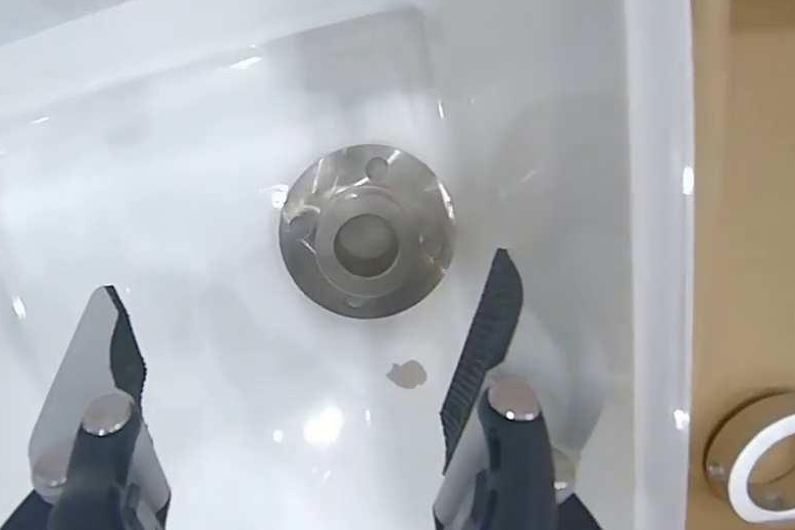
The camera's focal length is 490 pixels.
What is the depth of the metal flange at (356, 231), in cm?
17.1
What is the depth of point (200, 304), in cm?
18.6
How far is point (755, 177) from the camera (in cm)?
15.3
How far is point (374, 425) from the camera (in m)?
0.194
